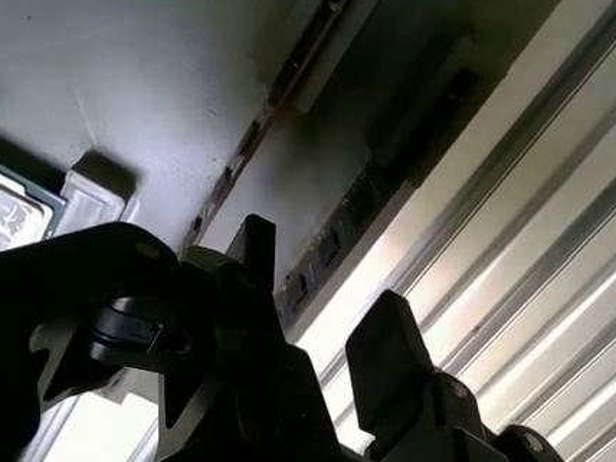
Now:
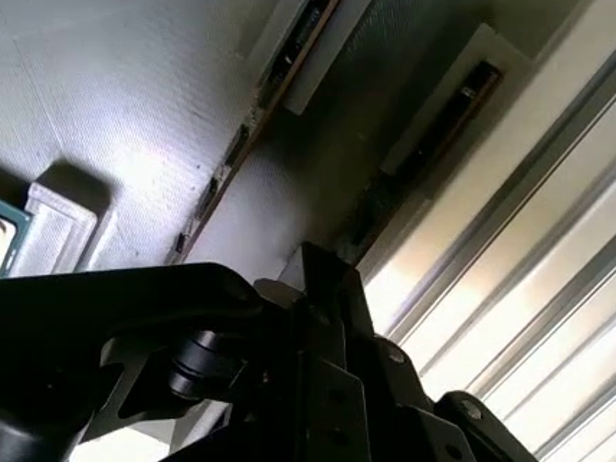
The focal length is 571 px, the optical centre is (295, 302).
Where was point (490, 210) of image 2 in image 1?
[470, 199]
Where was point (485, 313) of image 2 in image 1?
[467, 291]
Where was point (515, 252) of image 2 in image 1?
[493, 237]
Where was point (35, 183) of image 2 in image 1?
[70, 171]
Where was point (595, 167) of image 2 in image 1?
[562, 162]
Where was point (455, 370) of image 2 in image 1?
[440, 343]
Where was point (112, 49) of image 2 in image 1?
[141, 54]
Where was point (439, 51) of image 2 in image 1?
[426, 59]
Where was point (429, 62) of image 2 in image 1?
[417, 69]
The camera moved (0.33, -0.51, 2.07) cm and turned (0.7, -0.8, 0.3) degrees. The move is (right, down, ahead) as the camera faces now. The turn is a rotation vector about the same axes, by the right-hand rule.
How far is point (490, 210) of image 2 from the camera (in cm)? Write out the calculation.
Match in image 1: (470, 199)
Lens distortion: small
With the camera's turn undone = (470, 199) rotated by (-0.7, 0.8, -0.3) degrees = (478, 205)
Shift in x = 478 - 490 = -12 px
Pixels from centre = 478 - 295 = 183 px
Depth = (focal length * move right - pixels from centre * move ahead) / shift = (571 * 0.33 - 183 * 2.07) / (-12) = (188.43 - 378.81) / (-12) = -190.38 / (-12) = 15.9 cm
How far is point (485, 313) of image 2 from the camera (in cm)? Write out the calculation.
Match in image 1: (467, 291)
Lens distortion: small
With the camera's turn undone = (467, 291) rotated by (-0.7, 0.8, -0.3) degrees = (476, 297)
Shift in y = 297 - 313 = -16 px
Pixels from centre = 297 - 302 = -5 px
Depth = (focal length * move down - pixels from centre * move ahead) / shift = (571 * (-0.51) - (-5) * 2.07) / (-16) = (-291.21 - (-10.35)) / (-16) = -280.86 / (-16) = 17.6 cm
